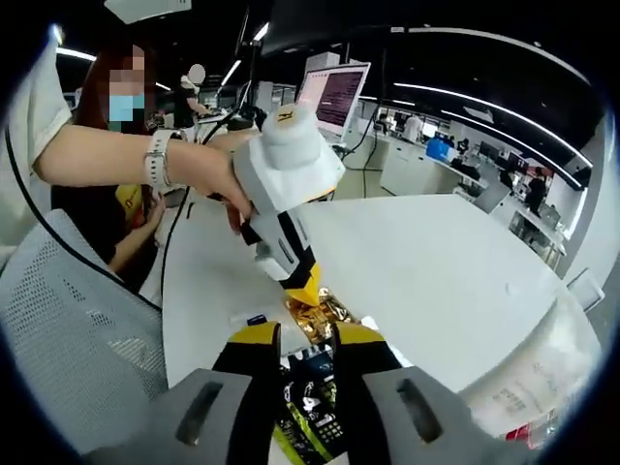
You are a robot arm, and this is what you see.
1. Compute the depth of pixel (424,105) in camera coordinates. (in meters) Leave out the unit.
3.784
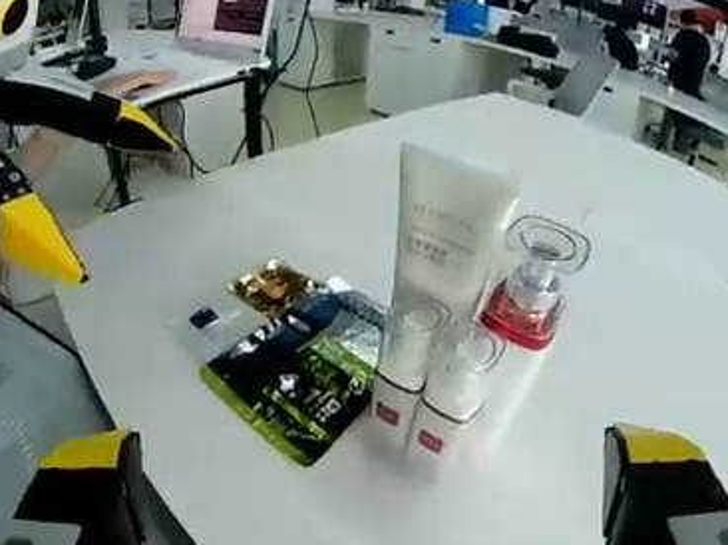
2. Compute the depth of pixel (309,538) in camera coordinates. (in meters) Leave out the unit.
0.211
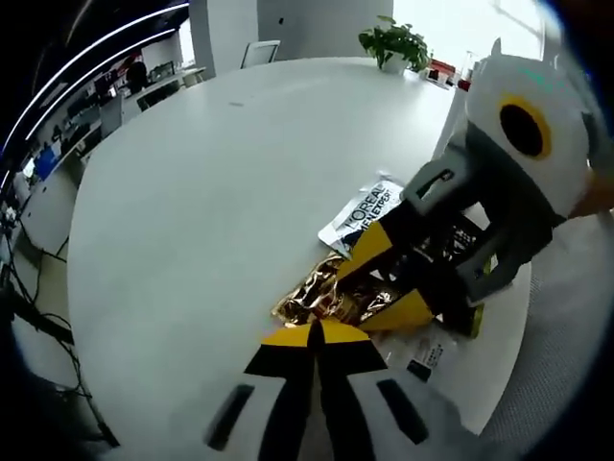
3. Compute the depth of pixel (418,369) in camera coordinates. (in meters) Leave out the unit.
0.098
